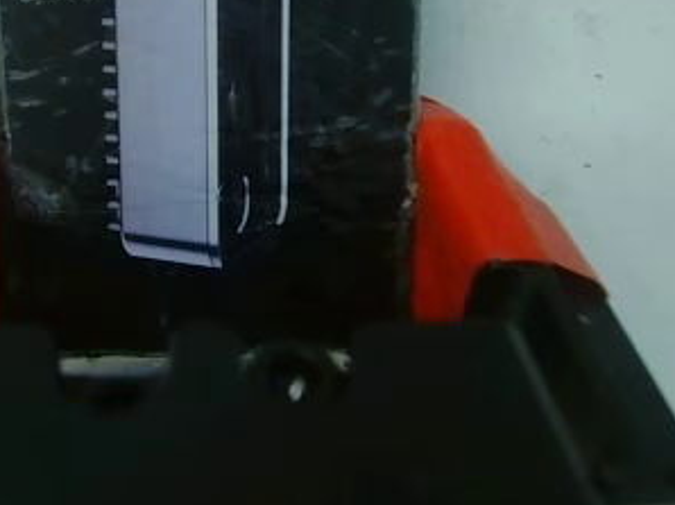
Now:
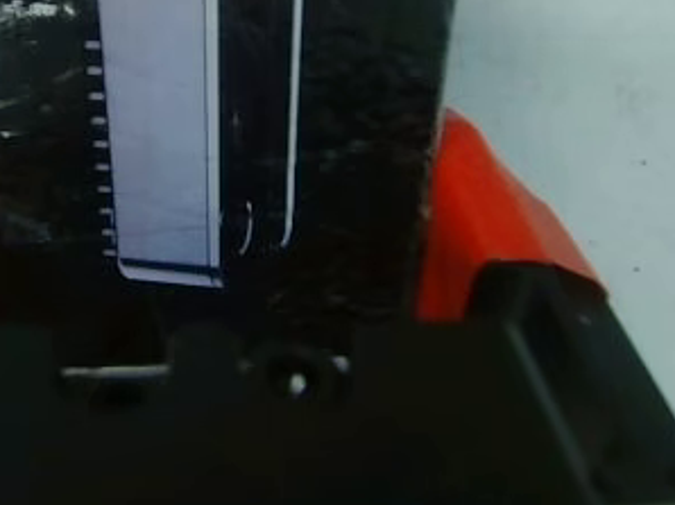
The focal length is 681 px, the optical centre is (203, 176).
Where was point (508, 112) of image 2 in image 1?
[455, 27]
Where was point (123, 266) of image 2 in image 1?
moved
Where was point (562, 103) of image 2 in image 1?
[506, 22]
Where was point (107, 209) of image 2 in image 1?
moved
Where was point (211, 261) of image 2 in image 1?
moved
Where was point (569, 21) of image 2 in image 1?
out of view
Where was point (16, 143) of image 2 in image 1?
moved
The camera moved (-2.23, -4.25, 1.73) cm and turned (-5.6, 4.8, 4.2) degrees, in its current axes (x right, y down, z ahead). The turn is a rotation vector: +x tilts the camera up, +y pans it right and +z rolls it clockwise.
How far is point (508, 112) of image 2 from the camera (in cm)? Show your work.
Match in image 1: (455, 27)
Lens distortion: small
Corrected for the turn = (455, 27) rotated by (5.6, -4.8, -4.2) degrees = (384, -56)
Shift in y = -56 - 112 = -168 px
Pixels from centre = -56 - 176 = -232 px
Depth = (focal length × move down - pixels from centre × move ahead) / shift = (681 × (-4.25) - (-232) × 1.73) / (-168) = (-2894.25 - (-401.36)) / (-168) = -2492.89 / (-168) = 14.8 cm
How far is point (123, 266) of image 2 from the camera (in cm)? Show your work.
Match in image 1: it moved, so can't triangulate
Depth ≈ 10.1 cm
